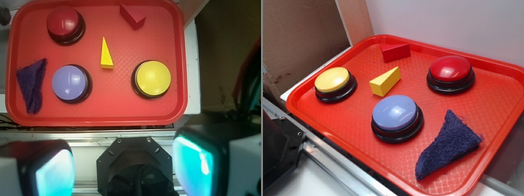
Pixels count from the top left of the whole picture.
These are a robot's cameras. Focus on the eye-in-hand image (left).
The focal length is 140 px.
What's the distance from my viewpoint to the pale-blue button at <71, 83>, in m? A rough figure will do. 0.27m
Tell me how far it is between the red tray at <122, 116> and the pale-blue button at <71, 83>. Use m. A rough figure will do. 0.13m
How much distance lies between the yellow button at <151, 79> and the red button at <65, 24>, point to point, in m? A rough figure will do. 0.22m
